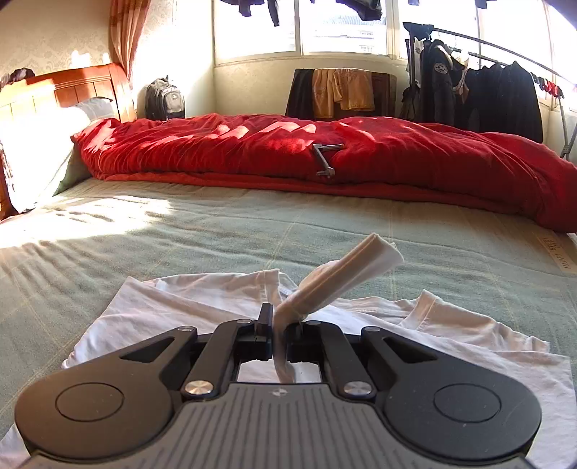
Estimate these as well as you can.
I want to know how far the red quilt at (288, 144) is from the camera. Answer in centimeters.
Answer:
60.3 centimeters.
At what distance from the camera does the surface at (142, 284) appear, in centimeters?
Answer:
29.7 centimeters.
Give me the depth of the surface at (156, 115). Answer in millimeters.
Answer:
1460 millimeters.
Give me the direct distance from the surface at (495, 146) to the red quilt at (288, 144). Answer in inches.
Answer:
21.0 inches.
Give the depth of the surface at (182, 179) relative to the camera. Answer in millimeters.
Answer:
673 millimeters.
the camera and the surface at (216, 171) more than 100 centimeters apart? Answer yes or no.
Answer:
No.
